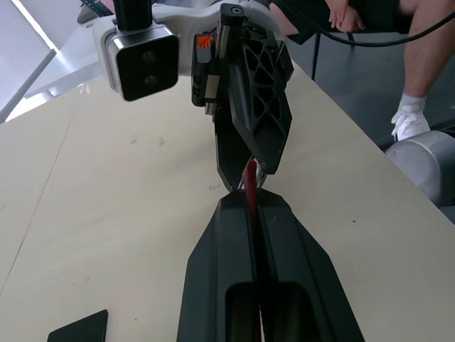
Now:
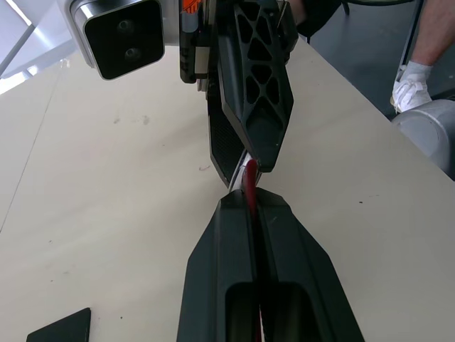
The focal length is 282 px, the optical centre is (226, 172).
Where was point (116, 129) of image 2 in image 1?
[133, 149]
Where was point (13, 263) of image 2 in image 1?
[35, 269]
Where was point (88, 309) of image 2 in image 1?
[105, 311]
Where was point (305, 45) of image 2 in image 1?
[308, 81]
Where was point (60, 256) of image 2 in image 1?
[79, 264]
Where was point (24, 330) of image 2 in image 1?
[45, 330]
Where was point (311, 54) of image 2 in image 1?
[313, 88]
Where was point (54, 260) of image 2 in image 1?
[73, 267]
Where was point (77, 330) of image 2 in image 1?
[95, 330]
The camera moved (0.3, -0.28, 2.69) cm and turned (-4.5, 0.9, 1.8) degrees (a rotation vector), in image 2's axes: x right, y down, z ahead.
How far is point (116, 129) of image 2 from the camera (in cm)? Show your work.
In image 1: (133, 149)
Lens distortion: small
Corrected for the turn = (133, 149) rotated by (4.5, -0.9, -1.8) degrees = (126, 129)
Disparity in x = 126 - 116 = 10 px
Pixels from centre = 126 - 226 = -100 px
Depth = (focal length * move right - pixels from centre * move ahead) / disparity = (282 * 0.3 - (-100) * 2.69) / 10 = (84.6 - (-269)) / 10 = 353.6 / 10 = 35.4 cm
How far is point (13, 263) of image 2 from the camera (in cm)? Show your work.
In image 1: (35, 269)
Lens distortion: small
Corrected for the turn = (35, 269) rotated by (4.5, -0.9, -1.8) degrees = (36, 252)
Disparity in x = 36 - 13 = 23 px
Pixels from centre = 36 - 226 = -190 px
Depth = (focal length * move right - pixels from centre * move ahead) / disparity = (282 * 0.3 - (-190) * 2.69) / 23 = (84.6 - (-511.1)) / 23 = 595.7 / 23 = 25.9 cm
